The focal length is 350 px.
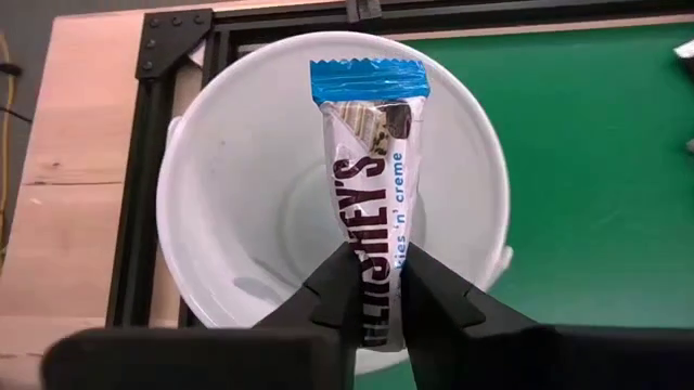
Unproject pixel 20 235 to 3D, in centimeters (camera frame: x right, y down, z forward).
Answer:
(-27.3, 3.1, 28.8)

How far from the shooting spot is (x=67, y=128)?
11.94 inches

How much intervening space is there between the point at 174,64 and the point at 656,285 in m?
0.388

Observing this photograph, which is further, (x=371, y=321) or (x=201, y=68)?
(x=201, y=68)

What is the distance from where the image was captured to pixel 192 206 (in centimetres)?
16.2

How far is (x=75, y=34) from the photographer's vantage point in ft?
1.059

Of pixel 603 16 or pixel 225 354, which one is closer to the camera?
pixel 225 354

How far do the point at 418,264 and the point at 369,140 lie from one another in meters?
0.032

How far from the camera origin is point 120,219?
0.864 ft

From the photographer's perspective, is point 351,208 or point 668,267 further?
point 668,267

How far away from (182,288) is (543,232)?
0.230m

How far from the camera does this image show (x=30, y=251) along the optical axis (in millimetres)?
284

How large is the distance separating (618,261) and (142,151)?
0.358 meters

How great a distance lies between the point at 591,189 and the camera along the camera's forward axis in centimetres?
24.8

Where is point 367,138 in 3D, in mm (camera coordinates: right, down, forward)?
(4, -13, 79)

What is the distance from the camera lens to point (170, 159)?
0.154 metres

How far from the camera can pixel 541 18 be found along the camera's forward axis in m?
0.273

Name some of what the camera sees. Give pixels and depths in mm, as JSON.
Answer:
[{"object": "blue-and-white candy bar", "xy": [369, 172], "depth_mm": 80}, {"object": "white bucket", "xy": [217, 195], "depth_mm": 175}]
